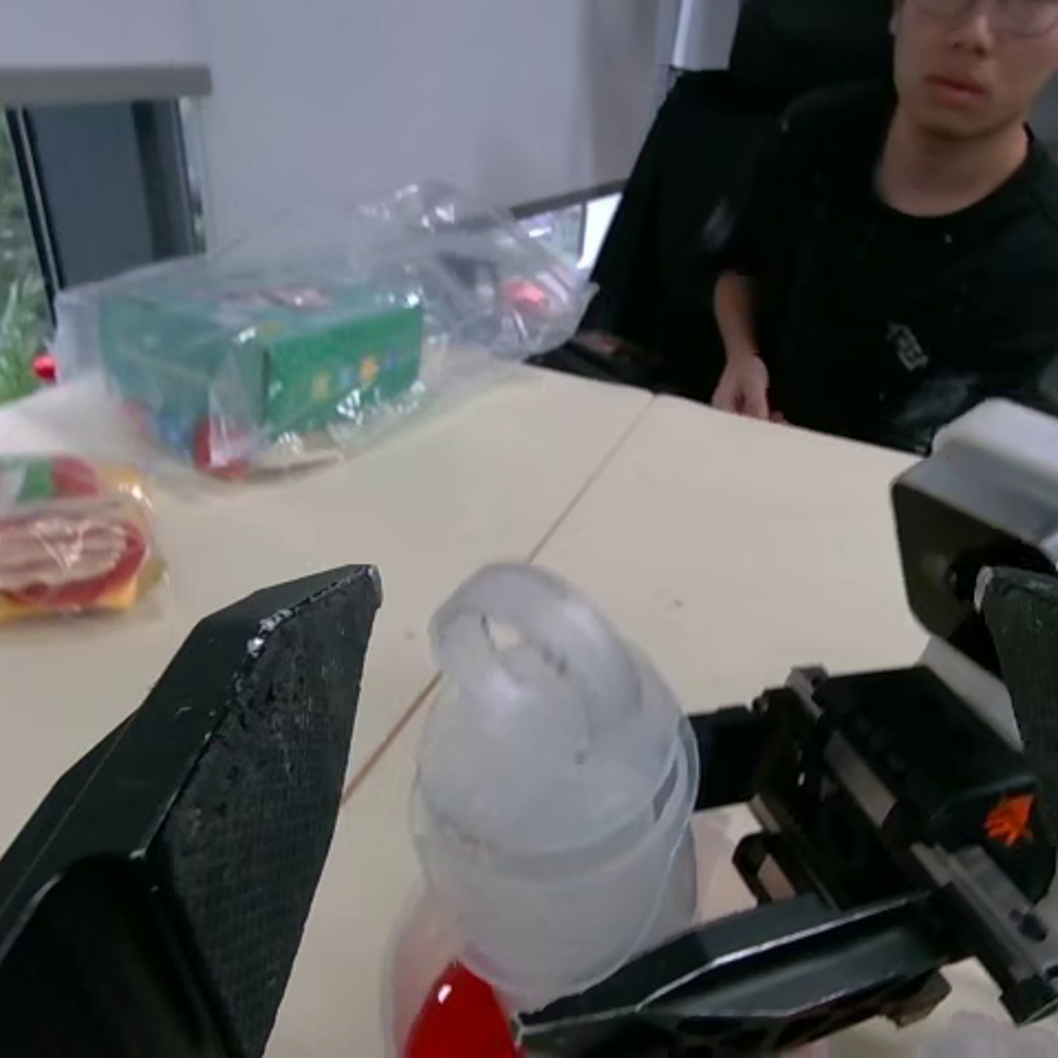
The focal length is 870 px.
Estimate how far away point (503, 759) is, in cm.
12.7
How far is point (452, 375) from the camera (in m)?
0.658
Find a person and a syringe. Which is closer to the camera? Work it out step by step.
Person: at (904, 241), depth ≈ 89.3 cm
Syringe: at (552, 770), depth ≈ 12.7 cm
Compare the depths: 12.7 < 89.3
Closer: syringe
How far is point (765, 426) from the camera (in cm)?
70.7
